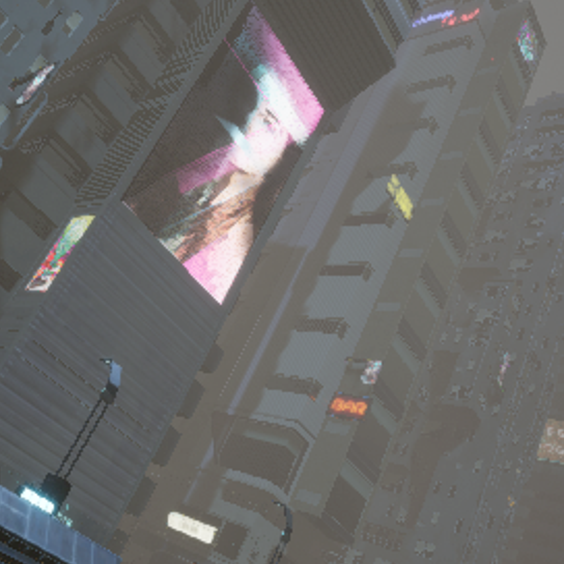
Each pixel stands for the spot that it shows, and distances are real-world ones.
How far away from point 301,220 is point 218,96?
56.9 feet

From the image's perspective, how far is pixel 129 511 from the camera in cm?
3330

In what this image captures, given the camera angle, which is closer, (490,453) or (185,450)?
(185,450)

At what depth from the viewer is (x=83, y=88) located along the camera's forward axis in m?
31.5

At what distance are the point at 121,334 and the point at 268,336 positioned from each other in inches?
1264

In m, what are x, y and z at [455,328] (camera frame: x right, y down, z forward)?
(17.38, 5.03, 73.55)

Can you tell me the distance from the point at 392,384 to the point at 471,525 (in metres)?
16.3

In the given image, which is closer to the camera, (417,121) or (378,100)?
(417,121)

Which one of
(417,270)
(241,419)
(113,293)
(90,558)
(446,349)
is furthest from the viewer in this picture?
(446,349)

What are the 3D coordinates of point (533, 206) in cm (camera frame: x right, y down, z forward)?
(2810, -853, 8335)

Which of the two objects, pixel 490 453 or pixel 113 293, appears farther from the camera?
pixel 490 453

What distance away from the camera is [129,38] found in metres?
33.3

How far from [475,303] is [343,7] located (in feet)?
155

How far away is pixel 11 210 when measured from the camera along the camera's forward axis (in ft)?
93.9

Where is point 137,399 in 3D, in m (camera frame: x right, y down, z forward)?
(-6.76, 5.47, 29.97)

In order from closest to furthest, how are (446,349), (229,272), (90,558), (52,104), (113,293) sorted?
(90,558)
(113,293)
(52,104)
(229,272)
(446,349)

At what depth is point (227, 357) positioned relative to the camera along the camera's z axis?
61722mm

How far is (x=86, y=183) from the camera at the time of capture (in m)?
31.1

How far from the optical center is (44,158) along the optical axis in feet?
98.3

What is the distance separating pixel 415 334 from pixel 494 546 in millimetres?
23208

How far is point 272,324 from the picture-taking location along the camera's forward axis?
202 ft

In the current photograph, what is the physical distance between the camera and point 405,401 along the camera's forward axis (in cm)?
6000

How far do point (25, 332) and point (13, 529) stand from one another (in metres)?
12.7
